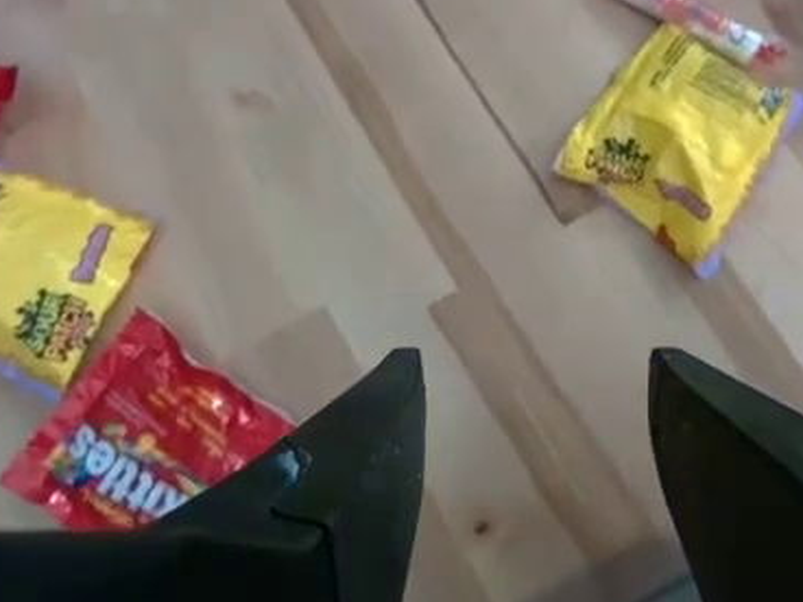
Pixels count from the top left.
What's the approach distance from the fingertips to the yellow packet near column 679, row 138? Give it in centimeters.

About 14.8 centimeters along the axis.

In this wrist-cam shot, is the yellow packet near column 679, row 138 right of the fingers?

Yes

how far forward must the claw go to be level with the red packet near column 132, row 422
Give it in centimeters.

The red packet near column 132, row 422: 10.8 centimeters.

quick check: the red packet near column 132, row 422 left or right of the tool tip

That's left.

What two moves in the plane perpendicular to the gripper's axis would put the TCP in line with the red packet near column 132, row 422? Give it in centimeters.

Shift 13.1 centimeters to the left and 7.6 centimeters down.

